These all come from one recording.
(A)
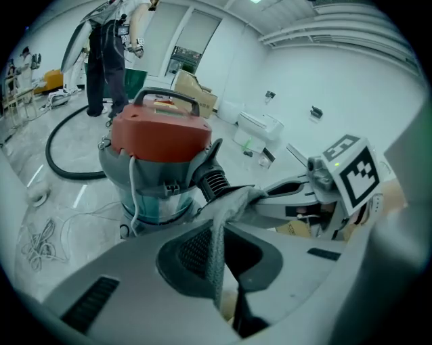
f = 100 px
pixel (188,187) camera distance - 7.8 in
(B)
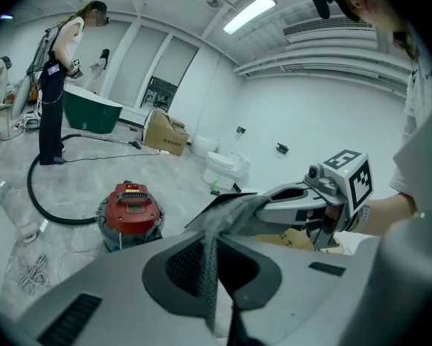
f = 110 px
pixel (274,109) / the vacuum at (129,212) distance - 96.7 in
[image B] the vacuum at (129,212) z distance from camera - 13.1 in
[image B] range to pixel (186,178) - 63.9 in
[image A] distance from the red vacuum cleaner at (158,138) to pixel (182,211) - 12.0 in
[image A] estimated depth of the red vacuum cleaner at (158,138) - 5.1 in
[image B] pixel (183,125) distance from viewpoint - 97.4 in
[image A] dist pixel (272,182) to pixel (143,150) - 35.7 in
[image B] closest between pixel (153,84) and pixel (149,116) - pixel (149,116)
